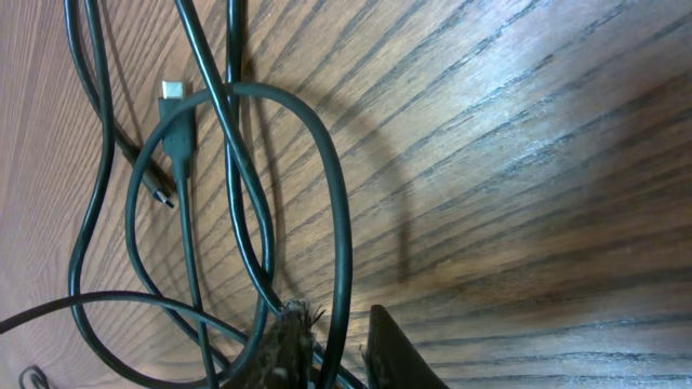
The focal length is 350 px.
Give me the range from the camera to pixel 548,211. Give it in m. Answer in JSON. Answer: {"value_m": 0.079}
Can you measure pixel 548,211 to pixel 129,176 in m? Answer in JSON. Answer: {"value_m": 0.199}
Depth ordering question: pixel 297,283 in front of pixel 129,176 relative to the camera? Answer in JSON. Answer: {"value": true}
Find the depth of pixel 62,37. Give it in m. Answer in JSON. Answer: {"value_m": 0.196}
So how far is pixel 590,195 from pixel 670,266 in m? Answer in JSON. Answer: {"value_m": 0.020}
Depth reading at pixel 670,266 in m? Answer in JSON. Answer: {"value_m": 0.069}
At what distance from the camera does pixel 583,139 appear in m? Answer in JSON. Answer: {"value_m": 0.072}
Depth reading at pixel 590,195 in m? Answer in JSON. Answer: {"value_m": 0.074}
